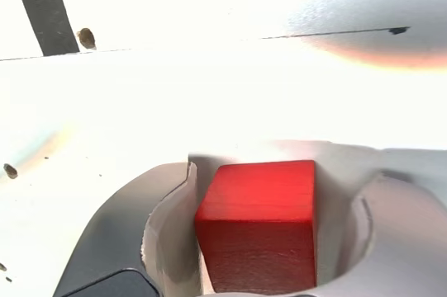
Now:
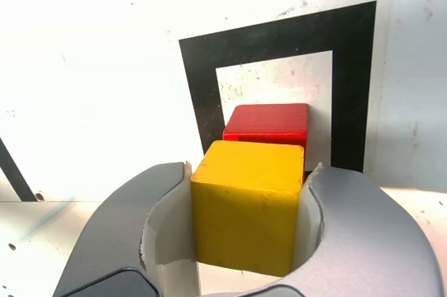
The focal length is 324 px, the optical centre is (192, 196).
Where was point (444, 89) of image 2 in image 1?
out of view
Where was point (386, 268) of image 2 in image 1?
moved
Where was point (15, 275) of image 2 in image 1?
[9, 228]
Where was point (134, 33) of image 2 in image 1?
out of view
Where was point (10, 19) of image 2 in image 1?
out of view
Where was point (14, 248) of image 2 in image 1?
[13, 175]
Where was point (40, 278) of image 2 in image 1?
[54, 235]
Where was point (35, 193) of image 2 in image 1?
[75, 27]
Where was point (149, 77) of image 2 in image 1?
out of view
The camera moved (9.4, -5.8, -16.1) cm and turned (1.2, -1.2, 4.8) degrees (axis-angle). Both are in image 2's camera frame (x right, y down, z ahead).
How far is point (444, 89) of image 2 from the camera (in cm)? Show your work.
Same point in image 1: out of view, so can't triangulate
Estimated depth ≈ 15.8 cm
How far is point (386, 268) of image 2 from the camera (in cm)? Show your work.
Same point in image 1: it moved, so can't triangulate
Estimated depth ≈ 6.5 cm
